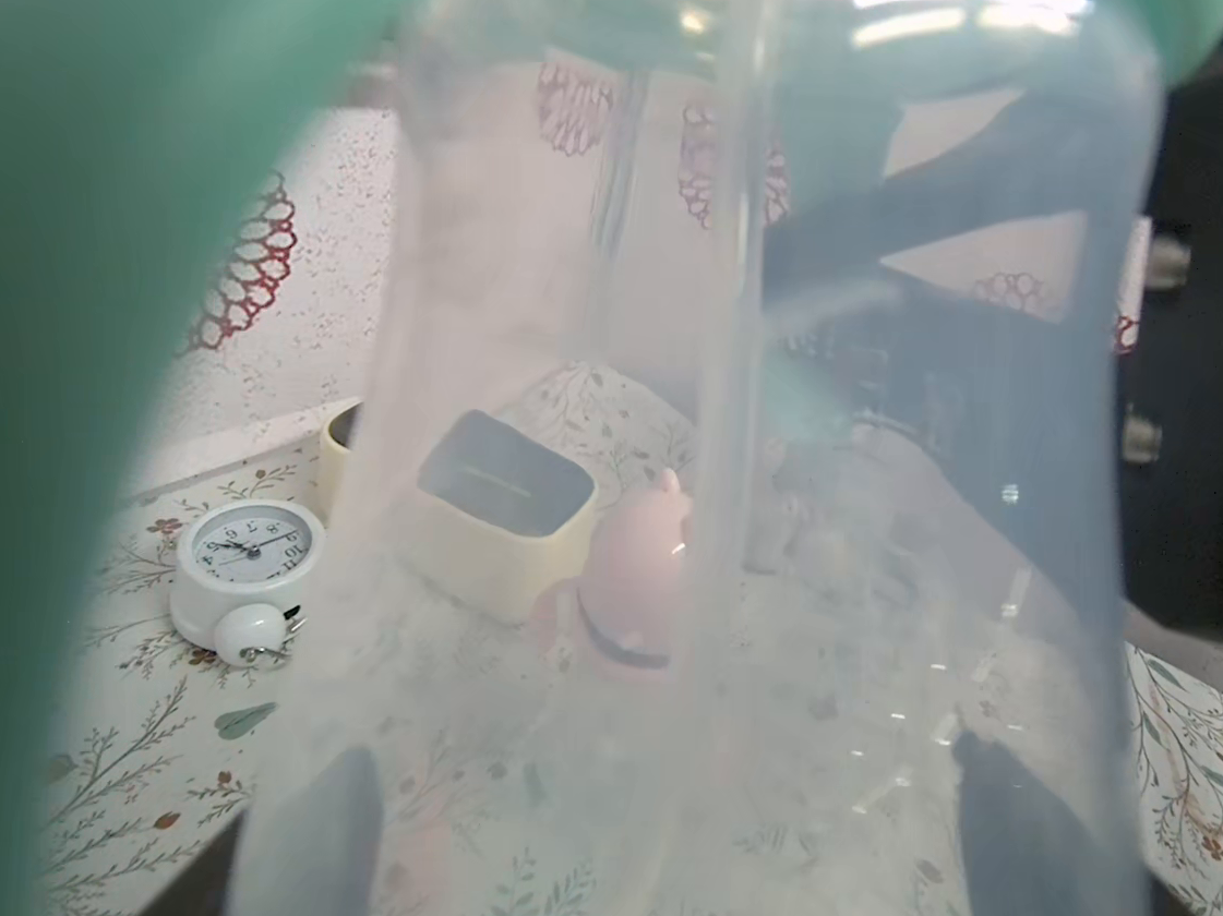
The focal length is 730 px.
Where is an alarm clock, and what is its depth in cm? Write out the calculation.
Position in the image: (246, 546)
Edges: (177, 549), (302, 599)
Span in pixels = sqrt((302 - 177)**2 + (599 - 549)**2) = 135 px
True span ~ 8.0 cm
Distance = focal length * true span / span in pixels = 730 * 8.0 / 135 = 43.3 cm
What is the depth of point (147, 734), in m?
0.38
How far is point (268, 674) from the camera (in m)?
0.42
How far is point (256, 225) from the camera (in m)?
0.58
